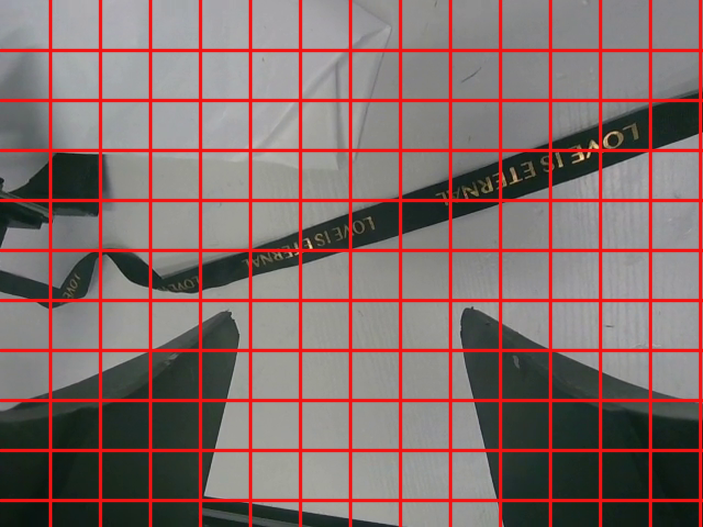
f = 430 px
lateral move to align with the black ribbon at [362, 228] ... Right 0.8 centimetres
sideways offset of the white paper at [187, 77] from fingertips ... Left 12.2 centimetres
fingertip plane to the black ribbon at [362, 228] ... 13.2 centimetres
